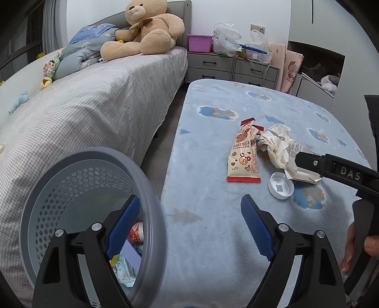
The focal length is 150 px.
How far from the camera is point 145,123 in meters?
0.611

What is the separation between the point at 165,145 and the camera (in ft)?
2.795

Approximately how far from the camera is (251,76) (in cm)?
117.5

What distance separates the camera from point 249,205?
0.097 m

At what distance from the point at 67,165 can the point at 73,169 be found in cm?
1.5

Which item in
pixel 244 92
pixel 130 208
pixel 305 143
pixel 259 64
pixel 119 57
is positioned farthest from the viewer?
pixel 259 64

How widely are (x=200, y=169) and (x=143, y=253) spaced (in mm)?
128

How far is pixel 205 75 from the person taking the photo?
1265 mm

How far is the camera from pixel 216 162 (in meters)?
0.204

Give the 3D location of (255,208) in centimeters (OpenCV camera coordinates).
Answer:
(4.5, 3.2, 8.9)

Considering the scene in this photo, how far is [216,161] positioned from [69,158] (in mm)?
245

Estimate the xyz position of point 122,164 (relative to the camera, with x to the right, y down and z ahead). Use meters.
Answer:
(-0.085, 0.002, 0.169)

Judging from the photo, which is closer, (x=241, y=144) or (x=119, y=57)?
(x=241, y=144)

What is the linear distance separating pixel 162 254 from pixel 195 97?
1.147ft

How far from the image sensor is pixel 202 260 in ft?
0.390

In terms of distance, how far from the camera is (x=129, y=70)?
427 millimetres

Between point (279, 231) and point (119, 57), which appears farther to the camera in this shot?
point (119, 57)
